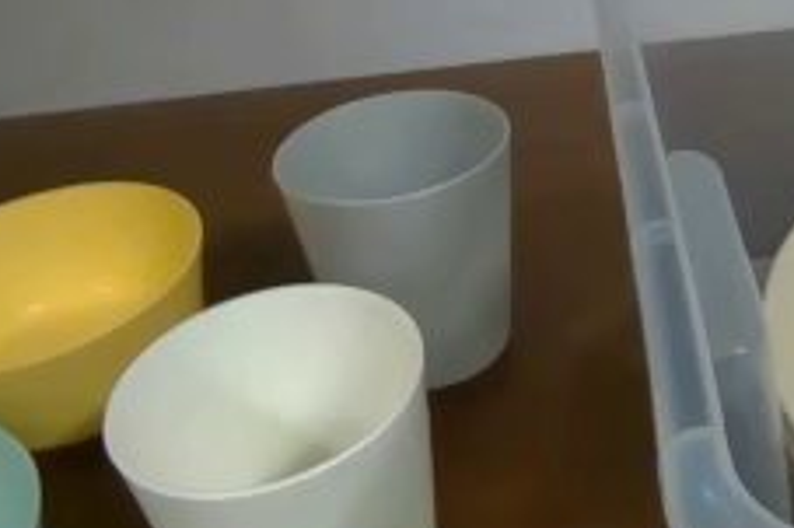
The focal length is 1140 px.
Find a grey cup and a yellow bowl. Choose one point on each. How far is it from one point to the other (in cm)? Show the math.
Grey cup: pixel (383, 145), depth ≈ 39.7 cm
Yellow bowl: pixel (8, 319), depth ≈ 44.4 cm
Offset across the image ≈ 16.6 cm
Depth offset = 44.4 − 39.7 = 4.7 cm
Distance = √(offset across the image² + depth offset²) = √(16.6² + 4.7²) = 17.3 cm
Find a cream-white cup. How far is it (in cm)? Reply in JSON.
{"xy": [267, 410], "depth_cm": 31.0}
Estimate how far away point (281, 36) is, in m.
0.623
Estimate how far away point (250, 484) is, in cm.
31.1
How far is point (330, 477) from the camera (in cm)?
24.1
